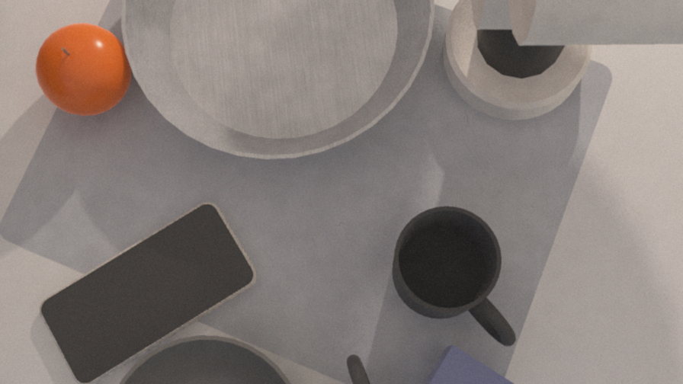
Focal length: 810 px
Question: The phone located at x=147, y=293 from the mug located at x=450, y=268, distance, in cm? Number only.
Answer: 23.0

Question: Could you tell me how far apart pixel x=450, y=37 and pixel x=665, y=63 really are, in cm? Number only.
Answer: 17.5

Question: If I drew a straight line from pixel x=112, y=11 to pixel x=556, y=47, how long would it be, in cm? Number only.
Answer: 36.0

